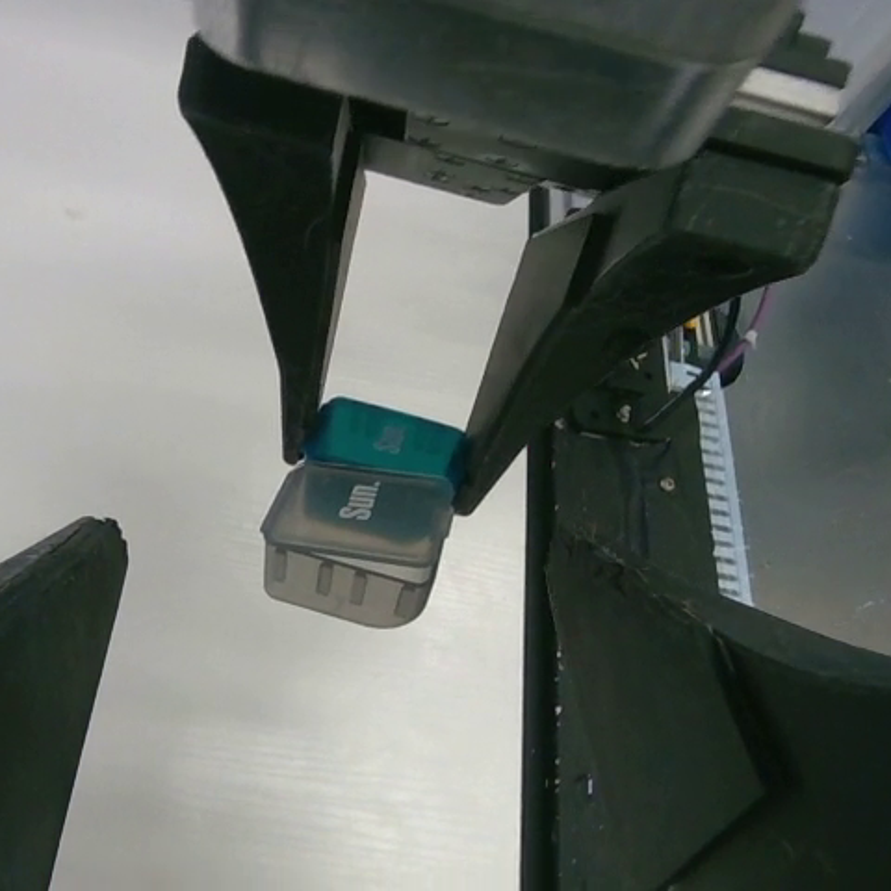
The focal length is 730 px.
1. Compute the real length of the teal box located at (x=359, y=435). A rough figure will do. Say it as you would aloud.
four centimetres
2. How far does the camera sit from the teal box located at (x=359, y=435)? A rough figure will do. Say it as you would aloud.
eighteen centimetres
